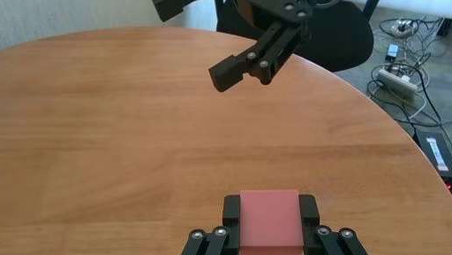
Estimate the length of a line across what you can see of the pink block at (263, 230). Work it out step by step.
Real span ≈ 2.7 cm
Edge pixels: (240, 230), (301, 230)
Span in pixels = 301 − 240 = 61 px
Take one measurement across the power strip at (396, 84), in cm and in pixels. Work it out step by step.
Real span ≈ 17.6 cm
Edge pixels: (378, 75), (414, 93)
Span in pixels = √((414 − 378)² + (93 − 75)²) = 40 px
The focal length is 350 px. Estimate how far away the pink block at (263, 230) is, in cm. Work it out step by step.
Depth = focal length × real span / span in pixels = 350 × 2.7 / 61 = 15.5 cm
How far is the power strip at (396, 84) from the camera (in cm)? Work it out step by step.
Depth = focal length × real span / span in pixels = 350 × 17.6 / 40 = 154.0 cm
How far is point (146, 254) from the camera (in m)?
0.249
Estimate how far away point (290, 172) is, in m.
0.310
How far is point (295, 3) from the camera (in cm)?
22.2
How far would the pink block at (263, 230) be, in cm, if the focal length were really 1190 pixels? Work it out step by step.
Depth = focal length × real span / span in pixels = 1190 × 2.7 / 61 = 52.7 cm
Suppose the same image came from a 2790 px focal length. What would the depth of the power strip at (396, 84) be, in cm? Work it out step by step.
Depth = focal length × real span / span in pixels = 2790 × 17.6 / 40 = 1227.6 cm
